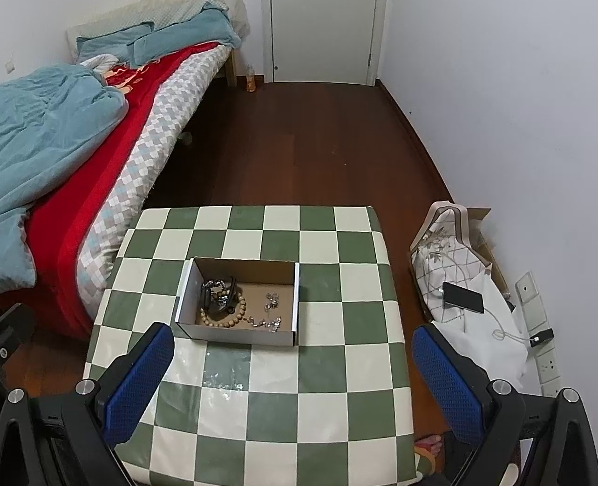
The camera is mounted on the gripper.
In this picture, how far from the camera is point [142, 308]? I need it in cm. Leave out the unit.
46.8

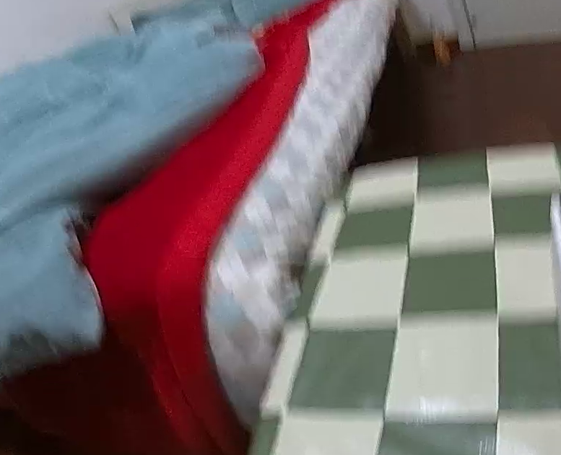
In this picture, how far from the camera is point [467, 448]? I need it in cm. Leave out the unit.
21.9

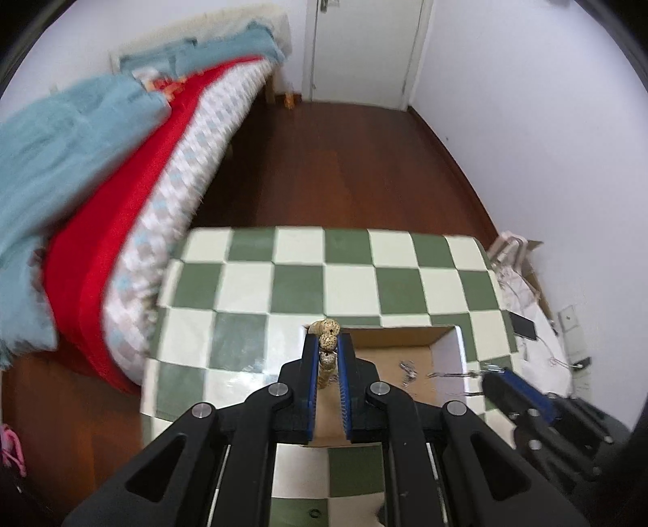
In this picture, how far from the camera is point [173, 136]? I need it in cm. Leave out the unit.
48.5

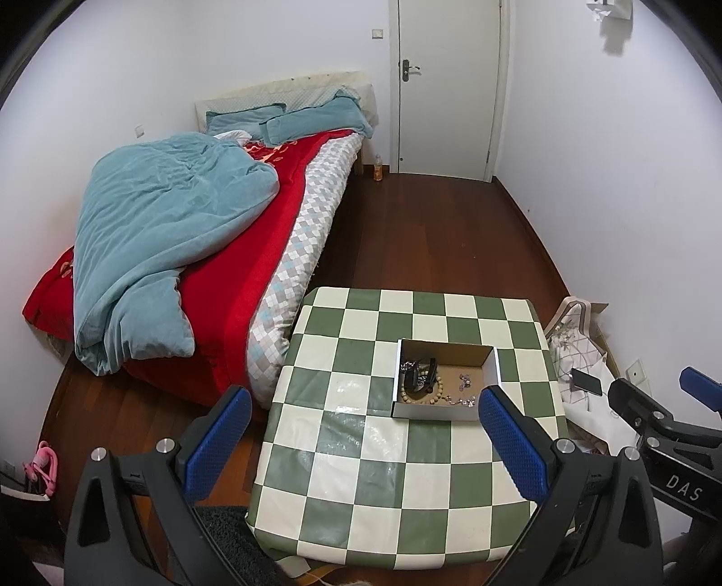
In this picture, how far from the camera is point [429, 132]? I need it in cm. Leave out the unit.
190.0

